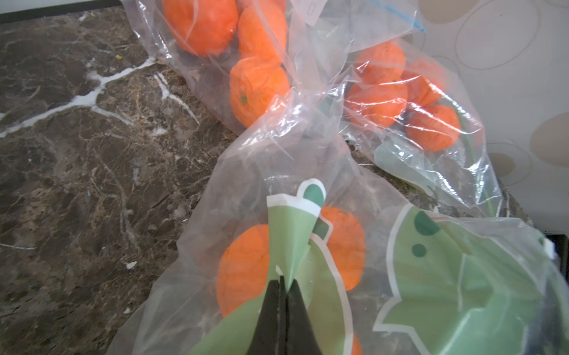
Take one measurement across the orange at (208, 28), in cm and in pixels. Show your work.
Physical span ≈ 6.4 cm
Endpoints: (169, 28), (236, 28)
Apparent span = 236 - 169 = 67 px
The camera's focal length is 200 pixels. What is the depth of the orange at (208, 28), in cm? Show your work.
Depth = focal length * physical span / apparent span = 200 * 6.4 / 67 = 19.1 cm
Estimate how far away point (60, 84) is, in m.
0.185
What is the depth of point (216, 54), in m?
0.194
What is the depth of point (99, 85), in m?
0.196
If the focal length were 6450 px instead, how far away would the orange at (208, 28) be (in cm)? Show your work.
Depth = focal length * physical span / apparent span = 6450 * 6.4 / 67 = 616.1 cm
